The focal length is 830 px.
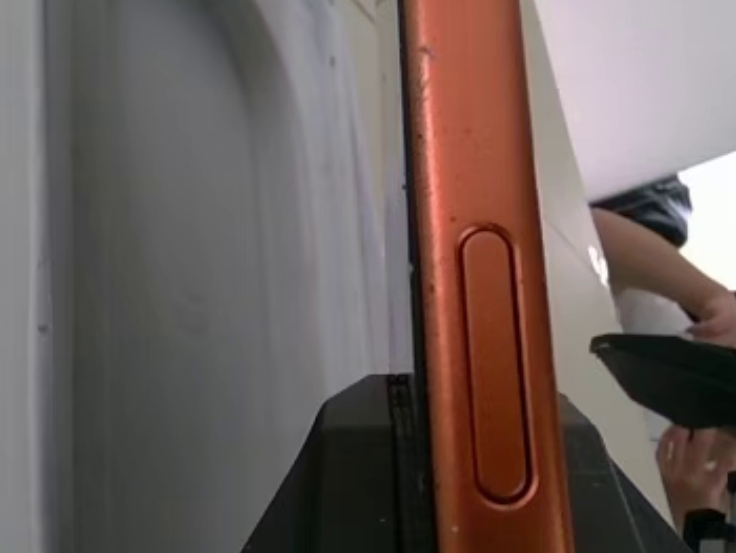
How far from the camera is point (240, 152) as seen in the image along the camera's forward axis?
0.193 m

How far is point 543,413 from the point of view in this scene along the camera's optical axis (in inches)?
2.40

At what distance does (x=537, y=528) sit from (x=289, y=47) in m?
0.170

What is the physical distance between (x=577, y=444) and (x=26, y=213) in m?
0.073

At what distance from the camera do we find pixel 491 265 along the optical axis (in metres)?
0.064

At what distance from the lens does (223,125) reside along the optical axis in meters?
0.189

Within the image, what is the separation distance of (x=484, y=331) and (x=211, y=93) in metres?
0.137

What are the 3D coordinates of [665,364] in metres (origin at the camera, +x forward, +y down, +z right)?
(0.212, 0.023, 0.076)

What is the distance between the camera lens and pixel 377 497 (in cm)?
6.9

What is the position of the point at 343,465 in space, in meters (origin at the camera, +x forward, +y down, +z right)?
(0.073, 0.017, -0.002)

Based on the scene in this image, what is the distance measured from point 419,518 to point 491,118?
0.032 metres

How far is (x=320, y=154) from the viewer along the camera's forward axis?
21.2 centimetres

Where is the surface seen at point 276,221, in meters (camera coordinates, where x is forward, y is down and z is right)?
(0.193, -0.012, -0.021)

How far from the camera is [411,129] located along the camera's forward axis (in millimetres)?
68

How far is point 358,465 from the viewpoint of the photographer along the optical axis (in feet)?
0.238

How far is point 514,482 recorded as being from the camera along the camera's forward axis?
0.194 feet
